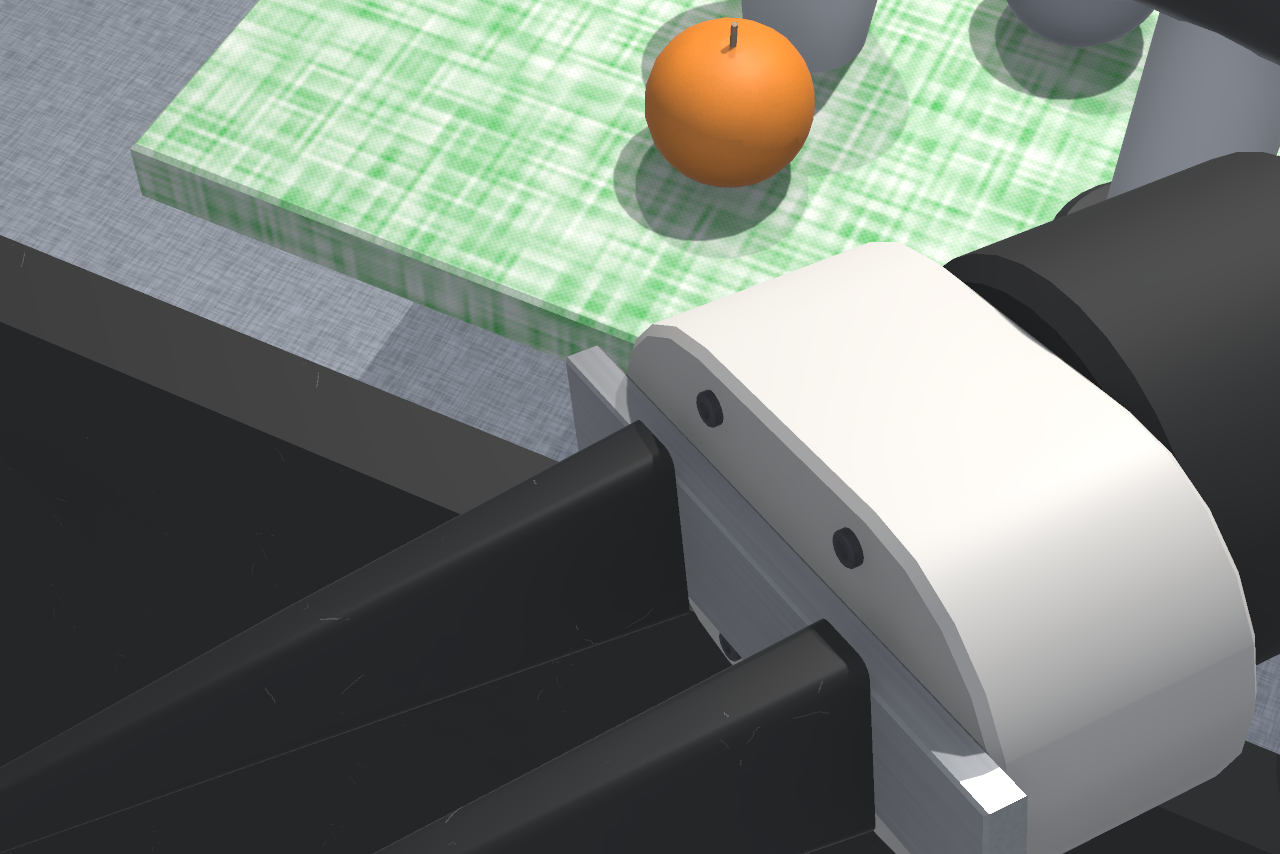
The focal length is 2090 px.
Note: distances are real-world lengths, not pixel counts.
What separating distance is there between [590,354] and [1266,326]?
0.096 meters

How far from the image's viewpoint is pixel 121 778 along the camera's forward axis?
262 millimetres

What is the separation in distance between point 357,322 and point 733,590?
1.655 metres

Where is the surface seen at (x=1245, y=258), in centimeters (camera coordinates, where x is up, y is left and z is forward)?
(2.2, -7.9, 27.1)

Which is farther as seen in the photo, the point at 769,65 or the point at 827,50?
the point at 827,50

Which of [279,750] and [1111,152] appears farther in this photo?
[1111,152]

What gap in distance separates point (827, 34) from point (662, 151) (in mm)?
88

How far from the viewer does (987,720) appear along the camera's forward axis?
236mm

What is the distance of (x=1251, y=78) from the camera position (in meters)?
0.620

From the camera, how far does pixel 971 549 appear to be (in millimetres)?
241

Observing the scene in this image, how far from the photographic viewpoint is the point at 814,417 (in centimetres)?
26.0

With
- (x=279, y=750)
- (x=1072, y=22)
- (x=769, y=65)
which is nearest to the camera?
(x=279, y=750)

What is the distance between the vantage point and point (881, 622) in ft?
0.825

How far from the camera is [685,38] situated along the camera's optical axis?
75.6 centimetres

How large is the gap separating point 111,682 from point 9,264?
0.164m

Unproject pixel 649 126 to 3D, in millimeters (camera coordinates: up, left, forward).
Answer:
(110, -3, 767)

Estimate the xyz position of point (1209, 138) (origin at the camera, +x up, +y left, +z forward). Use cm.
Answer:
(8.9, -17.5, 64.2)

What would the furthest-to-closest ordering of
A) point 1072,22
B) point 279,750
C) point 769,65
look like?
point 1072,22
point 769,65
point 279,750

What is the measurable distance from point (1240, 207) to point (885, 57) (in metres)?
0.561

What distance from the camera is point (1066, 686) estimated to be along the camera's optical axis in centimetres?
23.9

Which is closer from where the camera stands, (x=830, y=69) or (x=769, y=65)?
(x=769, y=65)

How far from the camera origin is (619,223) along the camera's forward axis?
2.540 ft

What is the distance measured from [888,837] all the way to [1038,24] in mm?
584
